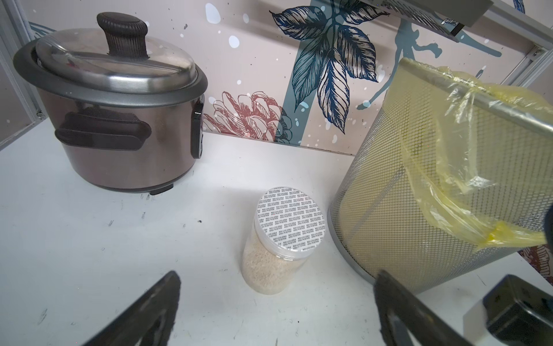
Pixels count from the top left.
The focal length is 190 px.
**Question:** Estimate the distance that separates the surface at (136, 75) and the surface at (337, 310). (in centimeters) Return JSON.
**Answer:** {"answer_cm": 39.2}

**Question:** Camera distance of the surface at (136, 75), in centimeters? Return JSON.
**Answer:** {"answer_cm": 22.5}

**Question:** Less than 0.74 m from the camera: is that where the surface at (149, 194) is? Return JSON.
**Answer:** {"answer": true}

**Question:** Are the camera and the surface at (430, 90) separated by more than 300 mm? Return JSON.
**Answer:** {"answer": false}

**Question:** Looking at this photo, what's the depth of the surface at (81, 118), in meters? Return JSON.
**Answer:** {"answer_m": 0.212}

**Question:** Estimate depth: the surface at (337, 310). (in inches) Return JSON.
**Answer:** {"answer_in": 11.1}

